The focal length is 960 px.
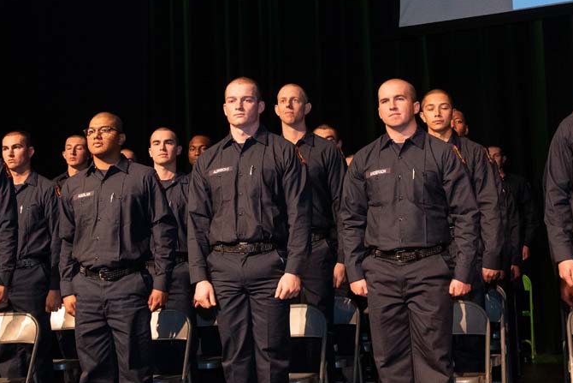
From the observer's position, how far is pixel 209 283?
4.37 metres

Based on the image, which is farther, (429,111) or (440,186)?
(429,111)

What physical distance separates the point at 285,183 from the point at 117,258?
2.76ft

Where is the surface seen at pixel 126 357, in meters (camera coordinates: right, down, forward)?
(-0.73, 0.76, 4.38)

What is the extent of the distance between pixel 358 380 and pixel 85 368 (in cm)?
173

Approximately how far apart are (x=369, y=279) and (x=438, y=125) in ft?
4.82

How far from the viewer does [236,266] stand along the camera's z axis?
429cm

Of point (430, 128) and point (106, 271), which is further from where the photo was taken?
point (430, 128)

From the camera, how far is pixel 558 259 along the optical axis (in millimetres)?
4059

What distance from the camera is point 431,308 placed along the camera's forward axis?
4.03 meters

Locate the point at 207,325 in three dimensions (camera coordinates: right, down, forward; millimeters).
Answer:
(-451, 759, 5473)

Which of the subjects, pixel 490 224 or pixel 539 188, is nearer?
pixel 490 224

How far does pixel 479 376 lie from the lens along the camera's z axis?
4.19m

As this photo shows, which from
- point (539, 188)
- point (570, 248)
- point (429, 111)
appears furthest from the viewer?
point (539, 188)

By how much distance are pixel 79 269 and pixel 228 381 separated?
2.97 ft

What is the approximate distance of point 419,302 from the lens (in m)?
4.05

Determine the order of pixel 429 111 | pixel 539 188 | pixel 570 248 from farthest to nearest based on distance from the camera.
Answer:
pixel 539 188 → pixel 429 111 → pixel 570 248

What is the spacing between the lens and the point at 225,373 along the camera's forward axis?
4.35 m

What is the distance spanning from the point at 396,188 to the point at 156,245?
46.4 inches

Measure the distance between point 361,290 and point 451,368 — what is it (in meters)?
0.50

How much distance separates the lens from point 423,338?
4.05 meters

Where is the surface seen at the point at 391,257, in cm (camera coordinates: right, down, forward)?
(45, 28, 414)

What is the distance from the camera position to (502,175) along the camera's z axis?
281 inches
